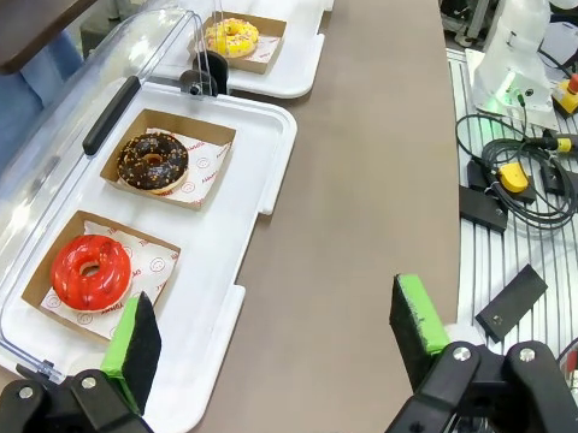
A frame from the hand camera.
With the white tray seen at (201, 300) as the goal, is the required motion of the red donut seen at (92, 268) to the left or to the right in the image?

Right

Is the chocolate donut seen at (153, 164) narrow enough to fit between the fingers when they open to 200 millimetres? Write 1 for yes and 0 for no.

1

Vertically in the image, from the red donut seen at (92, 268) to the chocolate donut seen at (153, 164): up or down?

Up

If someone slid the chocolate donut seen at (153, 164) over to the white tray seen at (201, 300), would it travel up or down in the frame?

Down

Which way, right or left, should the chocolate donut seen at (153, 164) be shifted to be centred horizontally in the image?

Right

